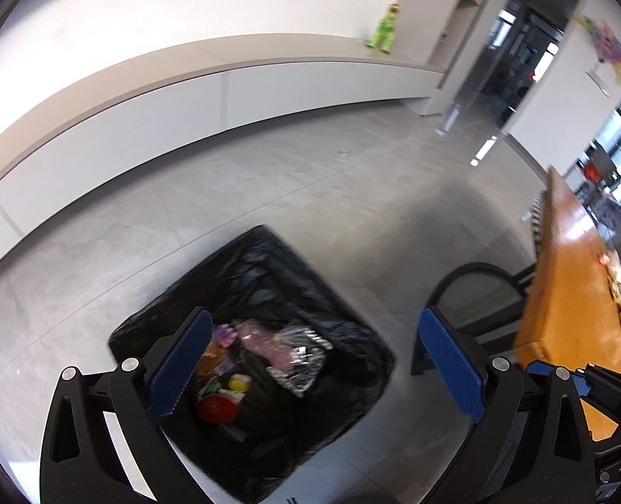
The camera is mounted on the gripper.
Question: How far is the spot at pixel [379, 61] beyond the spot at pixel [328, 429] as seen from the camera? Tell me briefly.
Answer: The spot at pixel [379, 61] sits 36.7 cm further back.

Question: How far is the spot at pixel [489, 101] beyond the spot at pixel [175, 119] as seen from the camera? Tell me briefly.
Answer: The spot at pixel [489, 101] sits 182.5 cm further back.

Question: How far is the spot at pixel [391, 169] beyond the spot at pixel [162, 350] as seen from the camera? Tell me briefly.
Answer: The spot at pixel [391, 169] sits 76.3 cm further back.

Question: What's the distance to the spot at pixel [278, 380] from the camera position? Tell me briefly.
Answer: It's 41.5 cm away.

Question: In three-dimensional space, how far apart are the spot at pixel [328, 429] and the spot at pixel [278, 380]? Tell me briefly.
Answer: Best guess: 16.7 cm.

